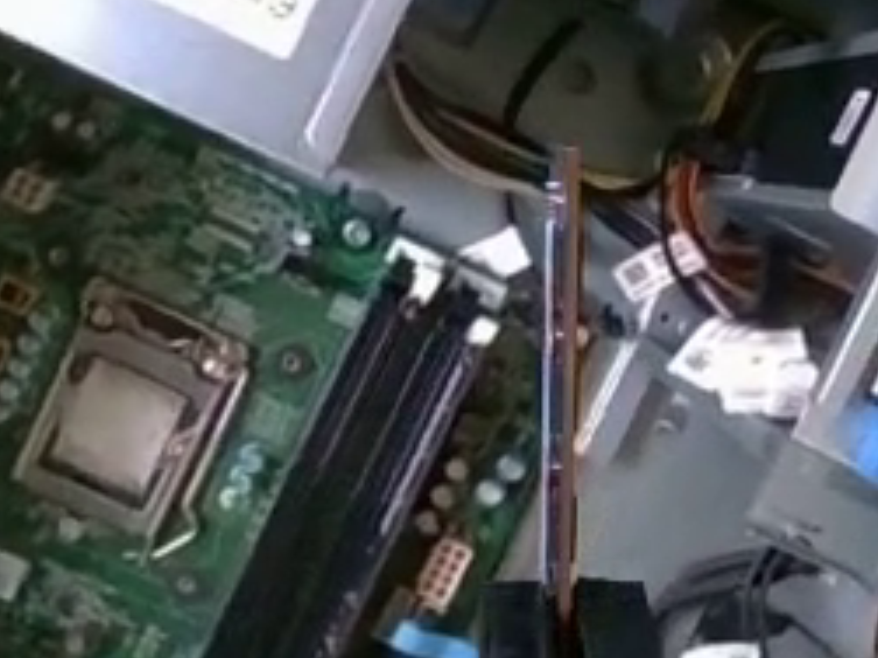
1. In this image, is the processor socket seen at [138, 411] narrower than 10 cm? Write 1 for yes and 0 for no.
1
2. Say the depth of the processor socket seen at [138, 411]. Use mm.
408 mm.
